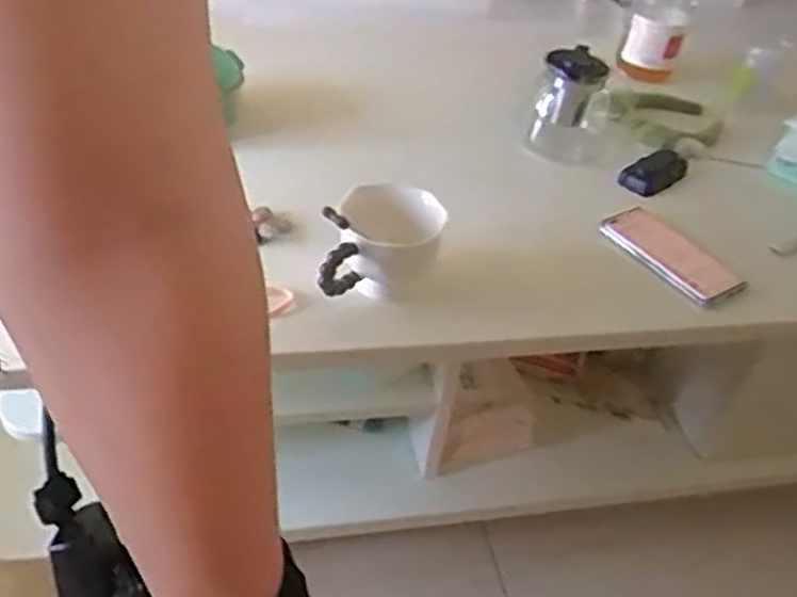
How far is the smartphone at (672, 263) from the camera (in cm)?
93.3
